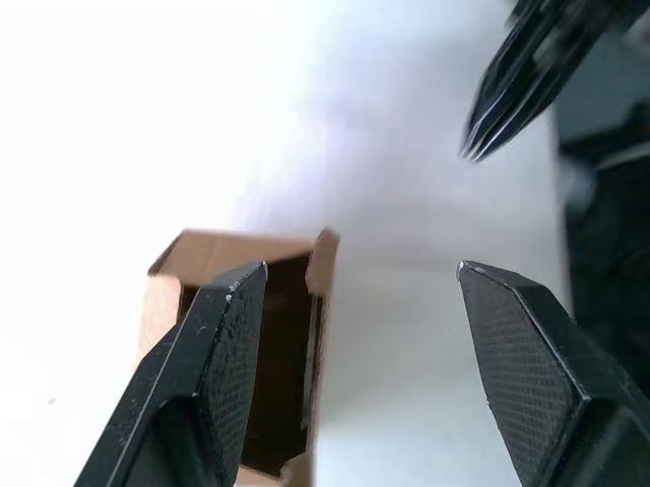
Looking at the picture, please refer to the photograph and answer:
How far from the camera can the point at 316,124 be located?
0.272 meters

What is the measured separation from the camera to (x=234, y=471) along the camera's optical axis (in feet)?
0.237

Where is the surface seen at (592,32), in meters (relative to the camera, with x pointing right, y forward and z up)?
(0.114, 0.169, 0.089)

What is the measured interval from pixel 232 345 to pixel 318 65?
254 mm

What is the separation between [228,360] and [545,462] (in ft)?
0.178

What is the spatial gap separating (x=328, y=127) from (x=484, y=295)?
0.686 ft

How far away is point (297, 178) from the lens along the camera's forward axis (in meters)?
0.261

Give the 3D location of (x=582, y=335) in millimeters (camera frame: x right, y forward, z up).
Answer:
(41, 64, -15)

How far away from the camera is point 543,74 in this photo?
0.174m

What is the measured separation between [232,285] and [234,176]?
0.614 ft

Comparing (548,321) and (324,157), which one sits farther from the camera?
(324,157)

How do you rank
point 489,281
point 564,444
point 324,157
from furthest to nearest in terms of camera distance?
point 324,157
point 489,281
point 564,444

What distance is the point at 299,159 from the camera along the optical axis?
0.264 meters

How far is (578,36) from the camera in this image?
0.169 meters

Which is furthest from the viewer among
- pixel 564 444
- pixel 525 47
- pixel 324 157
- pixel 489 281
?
pixel 324 157

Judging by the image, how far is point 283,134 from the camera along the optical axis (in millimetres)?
265

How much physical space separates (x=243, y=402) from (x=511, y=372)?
5.1 centimetres

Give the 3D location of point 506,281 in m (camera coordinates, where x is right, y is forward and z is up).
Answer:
(0.035, 0.077, -0.008)

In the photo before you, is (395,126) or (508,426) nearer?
(508,426)

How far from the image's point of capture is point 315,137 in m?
0.270

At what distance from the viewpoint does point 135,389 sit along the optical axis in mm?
59

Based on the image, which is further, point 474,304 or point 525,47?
point 525,47

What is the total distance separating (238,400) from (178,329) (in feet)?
0.058
